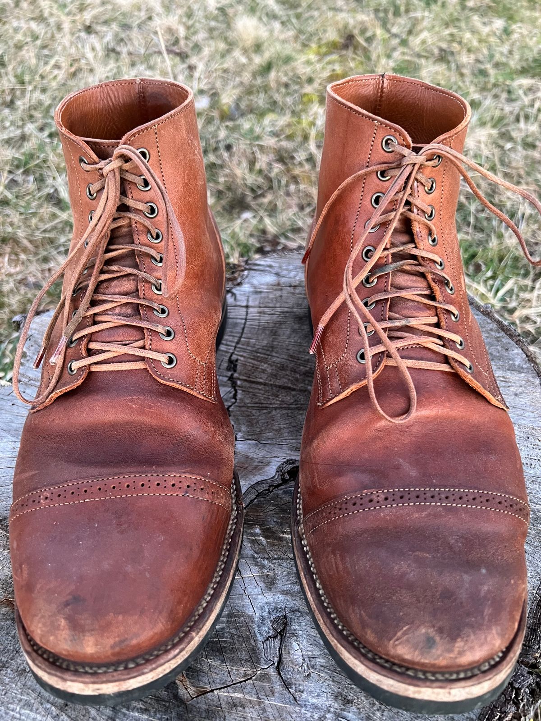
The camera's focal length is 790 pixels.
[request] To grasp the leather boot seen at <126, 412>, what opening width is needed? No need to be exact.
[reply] 10 centimetres wide.
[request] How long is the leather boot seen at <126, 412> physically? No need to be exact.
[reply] 29 centimetres.
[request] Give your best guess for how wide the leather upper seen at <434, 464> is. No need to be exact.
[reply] 9 centimetres wide.
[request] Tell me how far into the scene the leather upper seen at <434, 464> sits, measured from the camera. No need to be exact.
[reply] Close to 35 centimetres.
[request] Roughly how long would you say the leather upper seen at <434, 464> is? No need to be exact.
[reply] I'd say 27 centimetres.
